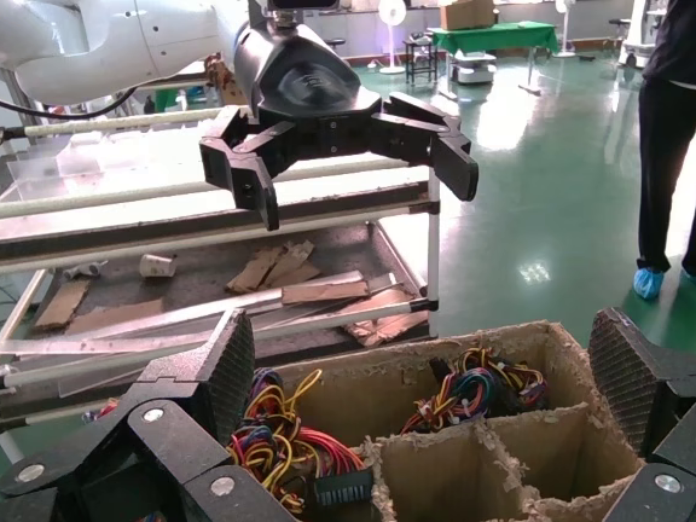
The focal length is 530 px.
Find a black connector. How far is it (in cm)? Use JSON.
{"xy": [347, 488], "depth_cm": 37.7}
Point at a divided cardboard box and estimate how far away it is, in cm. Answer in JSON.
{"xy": [481, 492], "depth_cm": 43.4}
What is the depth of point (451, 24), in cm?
540.8
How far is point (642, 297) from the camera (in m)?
2.175
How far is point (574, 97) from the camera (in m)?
5.014
